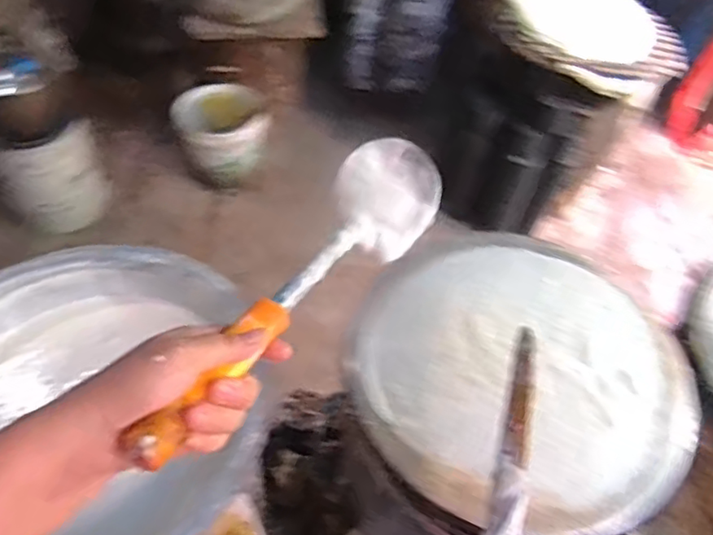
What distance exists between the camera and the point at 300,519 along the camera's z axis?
4.363 ft

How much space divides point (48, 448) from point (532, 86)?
63.28 inches

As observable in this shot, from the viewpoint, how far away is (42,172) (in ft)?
5.538

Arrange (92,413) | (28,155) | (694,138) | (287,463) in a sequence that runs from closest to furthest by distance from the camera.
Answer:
(92,413) < (287,463) < (28,155) < (694,138)

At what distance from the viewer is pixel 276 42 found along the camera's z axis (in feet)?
6.267

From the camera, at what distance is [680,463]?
0.609 meters

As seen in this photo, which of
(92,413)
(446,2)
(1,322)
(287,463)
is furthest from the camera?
(446,2)

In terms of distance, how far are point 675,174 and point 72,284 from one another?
2314 millimetres

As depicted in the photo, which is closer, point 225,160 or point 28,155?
point 28,155

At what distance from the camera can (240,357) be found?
37.9cm

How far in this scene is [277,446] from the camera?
4.768 feet

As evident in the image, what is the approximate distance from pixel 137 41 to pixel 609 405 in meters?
1.983

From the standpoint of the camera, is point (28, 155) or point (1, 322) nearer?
point (1, 322)

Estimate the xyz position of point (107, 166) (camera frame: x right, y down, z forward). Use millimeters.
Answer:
(-869, -351, 2020)

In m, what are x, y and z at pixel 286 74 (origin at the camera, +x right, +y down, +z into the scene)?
(-0.244, -0.668, 2.008)

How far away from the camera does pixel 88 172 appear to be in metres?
1.730

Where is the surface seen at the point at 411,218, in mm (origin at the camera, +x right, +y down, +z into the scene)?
(52, -46, 546)

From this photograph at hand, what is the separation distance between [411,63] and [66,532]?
176.5cm

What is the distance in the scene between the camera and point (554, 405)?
0.639 metres

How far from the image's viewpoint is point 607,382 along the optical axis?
0.646 m

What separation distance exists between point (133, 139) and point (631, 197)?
5.988 feet

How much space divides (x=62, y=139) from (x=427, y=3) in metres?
1.203

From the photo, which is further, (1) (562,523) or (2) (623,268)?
(2) (623,268)
